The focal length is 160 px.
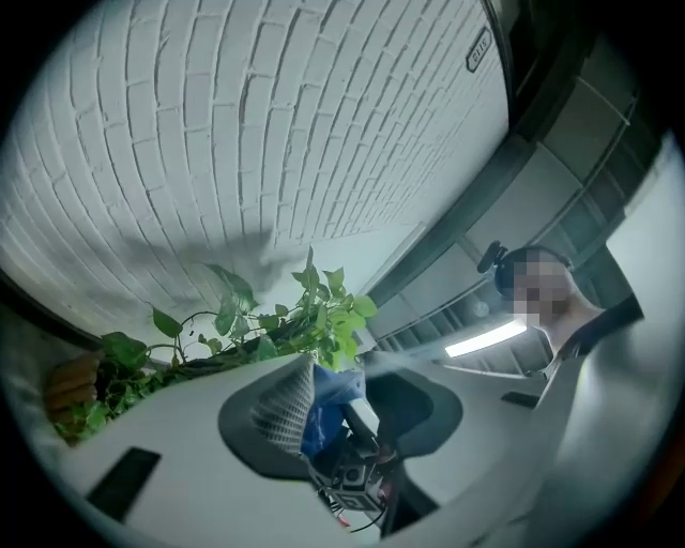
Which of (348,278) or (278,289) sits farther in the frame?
(348,278)

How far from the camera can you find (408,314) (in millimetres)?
2743

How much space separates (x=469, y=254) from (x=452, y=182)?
0.917 m

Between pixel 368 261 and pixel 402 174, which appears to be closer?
pixel 402 174

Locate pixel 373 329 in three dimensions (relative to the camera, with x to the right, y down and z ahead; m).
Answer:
(0.783, 1.362, 3.771)

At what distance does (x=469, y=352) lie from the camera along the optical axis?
6.437ft

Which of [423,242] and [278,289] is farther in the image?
[423,242]

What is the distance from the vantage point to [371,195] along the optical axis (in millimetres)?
833

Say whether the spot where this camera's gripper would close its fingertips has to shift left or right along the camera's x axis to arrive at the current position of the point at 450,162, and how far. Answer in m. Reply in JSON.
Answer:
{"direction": "right", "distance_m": 0.826}

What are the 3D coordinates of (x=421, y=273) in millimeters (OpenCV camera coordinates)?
(1242, 3, 2347)

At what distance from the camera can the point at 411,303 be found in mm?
2633

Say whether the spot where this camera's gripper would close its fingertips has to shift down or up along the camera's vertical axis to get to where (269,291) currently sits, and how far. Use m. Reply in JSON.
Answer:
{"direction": "down", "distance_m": 0.071}

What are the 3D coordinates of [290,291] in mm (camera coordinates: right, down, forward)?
(-386, 142, 1206)

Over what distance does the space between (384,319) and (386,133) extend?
3288 mm

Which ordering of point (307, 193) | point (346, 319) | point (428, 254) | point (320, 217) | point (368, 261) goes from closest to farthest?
point (307, 193)
point (320, 217)
point (346, 319)
point (368, 261)
point (428, 254)

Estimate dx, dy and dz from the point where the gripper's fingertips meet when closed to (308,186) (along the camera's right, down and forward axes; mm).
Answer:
(-132, -390, 468)

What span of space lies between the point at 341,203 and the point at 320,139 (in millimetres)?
342

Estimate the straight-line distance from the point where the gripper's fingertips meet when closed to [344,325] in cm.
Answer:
91.3

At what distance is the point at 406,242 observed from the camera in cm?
182.7

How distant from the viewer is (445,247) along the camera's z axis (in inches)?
84.12

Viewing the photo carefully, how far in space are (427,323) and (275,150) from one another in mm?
3332

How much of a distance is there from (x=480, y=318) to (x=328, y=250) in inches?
97.20

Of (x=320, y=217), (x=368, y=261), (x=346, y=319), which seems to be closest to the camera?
(x=320, y=217)

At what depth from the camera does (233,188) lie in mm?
417

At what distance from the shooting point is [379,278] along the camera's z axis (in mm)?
2461

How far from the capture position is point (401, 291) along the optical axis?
273.7 cm

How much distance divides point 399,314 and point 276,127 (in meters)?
3.115
